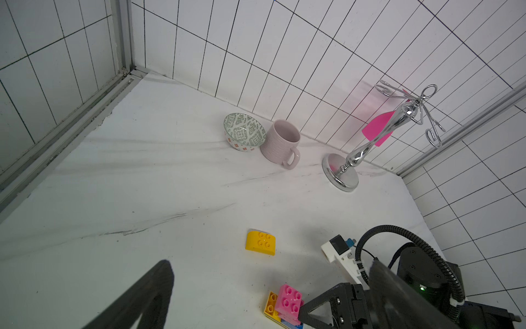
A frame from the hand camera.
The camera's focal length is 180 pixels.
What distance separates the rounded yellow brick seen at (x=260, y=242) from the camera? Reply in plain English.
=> Looks like 36.5 centimeters.
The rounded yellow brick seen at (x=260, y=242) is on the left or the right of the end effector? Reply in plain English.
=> Left.
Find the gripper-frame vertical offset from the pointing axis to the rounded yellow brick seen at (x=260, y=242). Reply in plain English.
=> Go 20.4 centimeters down.
